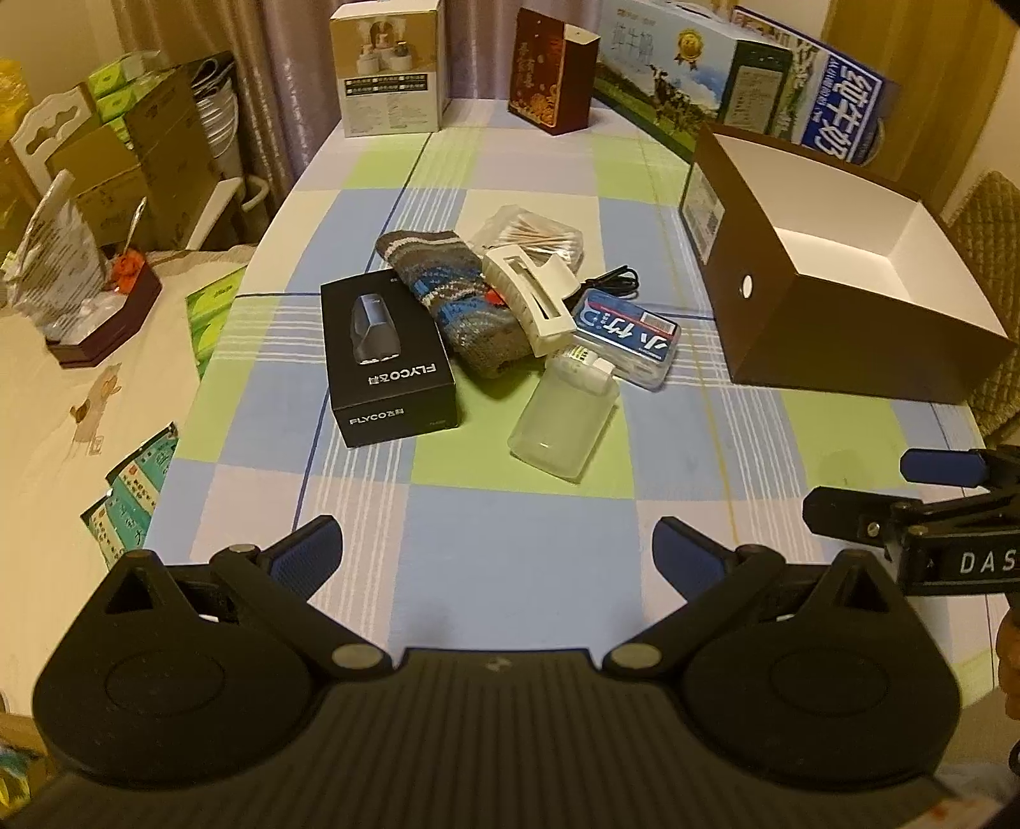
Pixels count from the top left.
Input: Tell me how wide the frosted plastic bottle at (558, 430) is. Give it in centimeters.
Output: roughly 5.4 centimeters
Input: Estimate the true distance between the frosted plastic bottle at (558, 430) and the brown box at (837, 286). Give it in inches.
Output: roughly 8.8 inches
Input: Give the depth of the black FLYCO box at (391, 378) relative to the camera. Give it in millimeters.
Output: roughly 298 millimeters
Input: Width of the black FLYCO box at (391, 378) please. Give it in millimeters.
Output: roughly 79 millimeters
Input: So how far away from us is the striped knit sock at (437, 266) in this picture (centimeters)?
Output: roughly 33.5 centimeters
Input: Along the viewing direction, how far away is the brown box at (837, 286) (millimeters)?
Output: roughly 257 millimeters
